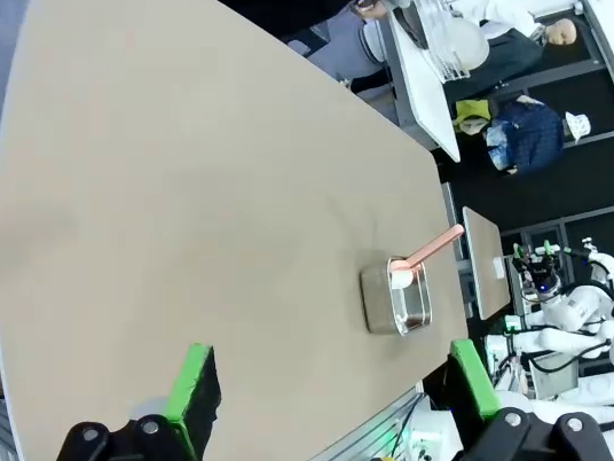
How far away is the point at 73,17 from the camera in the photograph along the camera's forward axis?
309 mm

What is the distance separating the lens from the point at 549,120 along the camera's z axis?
2642mm

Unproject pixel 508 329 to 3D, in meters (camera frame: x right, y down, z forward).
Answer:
(1.377, 0.681, 2.574)

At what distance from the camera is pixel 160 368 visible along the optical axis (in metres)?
0.33

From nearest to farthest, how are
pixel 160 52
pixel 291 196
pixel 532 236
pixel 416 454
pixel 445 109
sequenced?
pixel 160 52, pixel 291 196, pixel 416 454, pixel 445 109, pixel 532 236

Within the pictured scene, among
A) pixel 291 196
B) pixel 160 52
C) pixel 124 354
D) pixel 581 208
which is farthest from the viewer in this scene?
pixel 581 208

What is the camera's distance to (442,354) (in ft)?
3.08

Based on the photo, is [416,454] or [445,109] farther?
[445,109]

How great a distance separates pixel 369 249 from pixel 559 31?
8.029 feet

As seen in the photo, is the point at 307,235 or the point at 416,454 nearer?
the point at 307,235

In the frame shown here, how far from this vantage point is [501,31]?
80.69 inches

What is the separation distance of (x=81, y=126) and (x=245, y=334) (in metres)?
0.26

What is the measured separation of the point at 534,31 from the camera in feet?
6.51

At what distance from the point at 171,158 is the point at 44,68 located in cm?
15.4

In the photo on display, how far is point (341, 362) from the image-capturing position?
561 mm

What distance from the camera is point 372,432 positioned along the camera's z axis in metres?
0.87

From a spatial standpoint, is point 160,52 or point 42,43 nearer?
point 42,43

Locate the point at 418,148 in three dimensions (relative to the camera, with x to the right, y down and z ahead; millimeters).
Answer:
(312, -231, 1123)

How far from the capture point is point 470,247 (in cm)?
200.7

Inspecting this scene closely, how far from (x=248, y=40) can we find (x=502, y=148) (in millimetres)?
2894

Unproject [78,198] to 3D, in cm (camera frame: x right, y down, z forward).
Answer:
(-18.2, -2.5, 29.7)

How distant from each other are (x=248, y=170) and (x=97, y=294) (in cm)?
24.3

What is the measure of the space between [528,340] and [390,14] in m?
1.68
